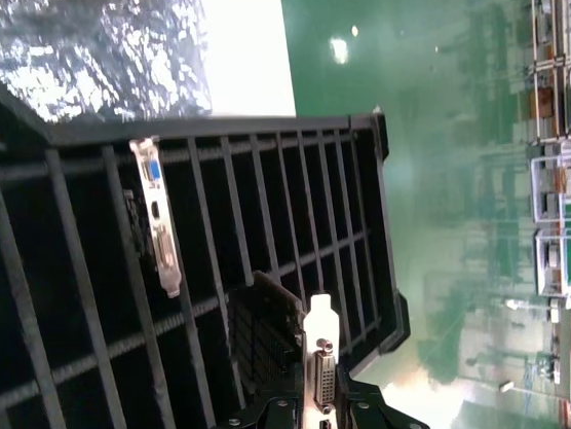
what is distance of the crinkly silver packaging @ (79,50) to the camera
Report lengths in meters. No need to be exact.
0.37m
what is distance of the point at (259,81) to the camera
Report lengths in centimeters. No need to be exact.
59cm
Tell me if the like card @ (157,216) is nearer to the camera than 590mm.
yes
